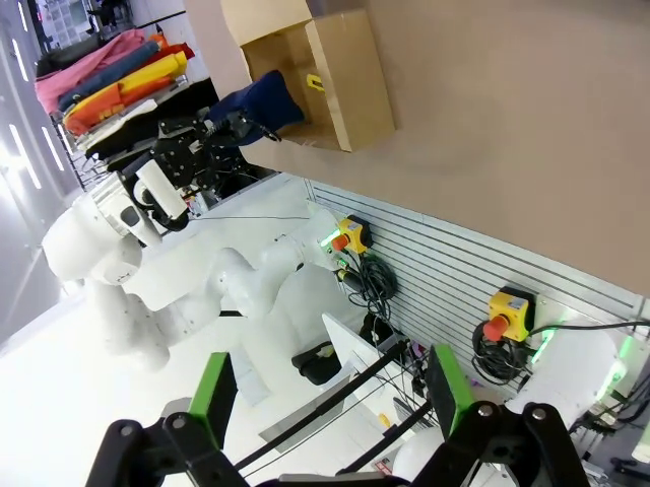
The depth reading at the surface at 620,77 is 0.211 metres.
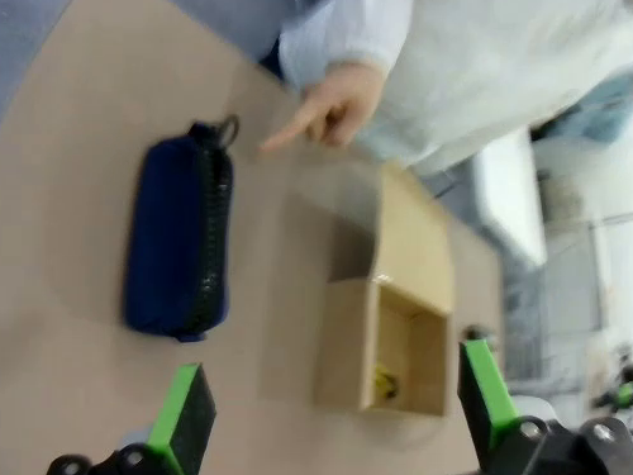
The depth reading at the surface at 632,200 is 3.498 metres.
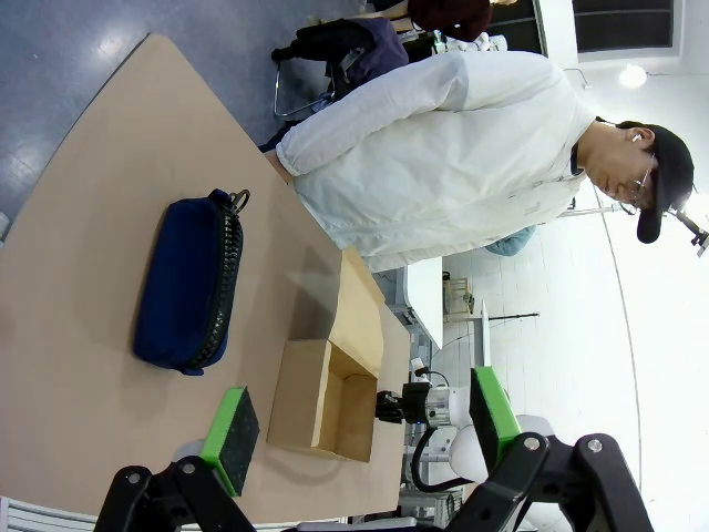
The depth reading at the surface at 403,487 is 2.700 metres.
